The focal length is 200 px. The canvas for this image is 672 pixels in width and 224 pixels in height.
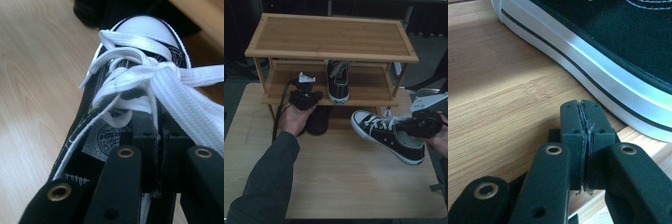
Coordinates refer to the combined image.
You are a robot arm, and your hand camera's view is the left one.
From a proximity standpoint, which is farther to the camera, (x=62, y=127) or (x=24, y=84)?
(x=24, y=84)

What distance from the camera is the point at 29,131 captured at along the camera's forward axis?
13.51 inches

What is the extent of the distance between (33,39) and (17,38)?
3.2 centimetres

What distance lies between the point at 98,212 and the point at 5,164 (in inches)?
12.57

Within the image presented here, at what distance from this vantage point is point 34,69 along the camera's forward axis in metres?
0.40

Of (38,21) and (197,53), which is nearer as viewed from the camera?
(197,53)

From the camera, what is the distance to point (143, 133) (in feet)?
0.27

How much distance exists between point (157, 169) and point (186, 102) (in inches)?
1.28

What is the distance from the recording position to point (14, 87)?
38.1 cm

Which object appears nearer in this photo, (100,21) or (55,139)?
(55,139)

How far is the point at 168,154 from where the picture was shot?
0.08m

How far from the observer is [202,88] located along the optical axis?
1.167ft

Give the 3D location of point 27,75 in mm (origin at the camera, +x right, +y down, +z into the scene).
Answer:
(-154, -66, 391)

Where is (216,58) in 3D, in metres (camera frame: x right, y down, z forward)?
(0.207, -0.107, 0.383)

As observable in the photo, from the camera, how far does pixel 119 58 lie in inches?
5.97

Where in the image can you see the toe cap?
[145, 30]

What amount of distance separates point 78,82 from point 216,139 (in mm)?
321

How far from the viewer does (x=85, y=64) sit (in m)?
0.40
